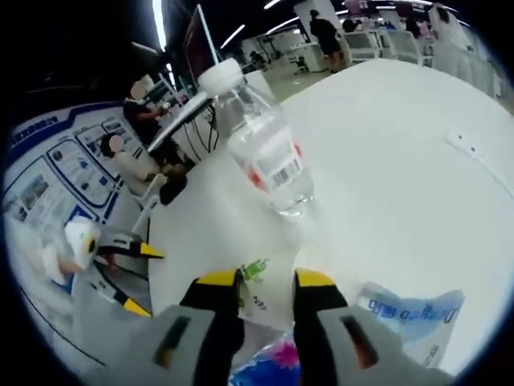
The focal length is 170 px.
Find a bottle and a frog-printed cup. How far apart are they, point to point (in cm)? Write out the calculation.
Bottle: at (252, 122), depth ≈ 11.2 cm
Frog-printed cup: at (274, 289), depth ≈ 9.8 cm
Offset across the image ≈ 11.4 cm
Depth offset = 11.2 - 9.8 = 1.4 cm
Straight-line distance = sqrt(offset across the image^2 + depth offset^2) = sqrt(11.4^2 + 1.4^2) = 11.5 cm
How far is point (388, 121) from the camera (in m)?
0.221
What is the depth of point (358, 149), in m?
0.218
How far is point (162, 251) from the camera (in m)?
0.285
